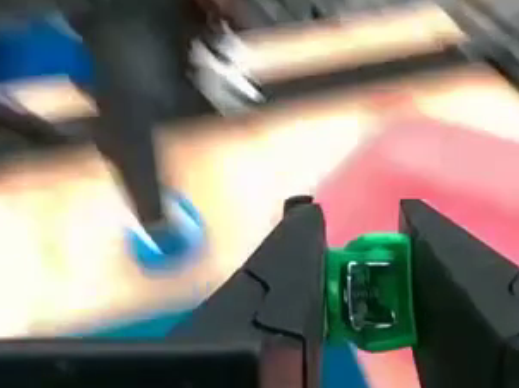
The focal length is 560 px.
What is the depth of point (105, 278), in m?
0.43
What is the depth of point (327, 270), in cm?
8.8
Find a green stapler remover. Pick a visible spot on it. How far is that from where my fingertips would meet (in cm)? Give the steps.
Where the fingertips would meet: pixel (358, 223), depth: about 10.9 cm
Green stapler remover: pixel (366, 296), depth: about 8.8 cm
Forward = object depth - fingertip depth = 8.8 - 10.9 = -2.1 cm
Right of the fingertips: about -0.1 cm
Down from the fingertips: about 0.8 cm
Total distance = sqrt(forward^2 + right^2 + down^2) = sqrt((-2.1)^2 + (-0.1)^2 + 0.8^2) = 2.2 cm
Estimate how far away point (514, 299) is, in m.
0.07
